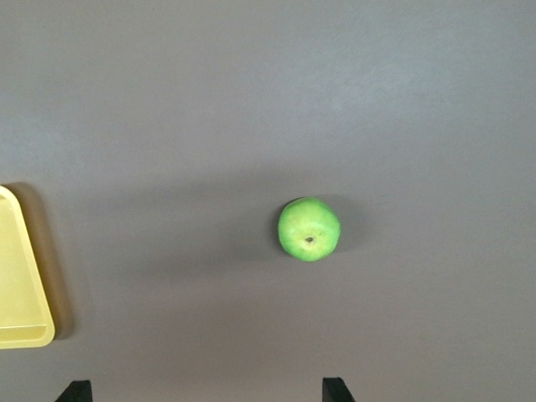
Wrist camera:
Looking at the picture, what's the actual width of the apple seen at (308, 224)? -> 0.075 m
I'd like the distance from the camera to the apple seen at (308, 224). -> 0.466 m
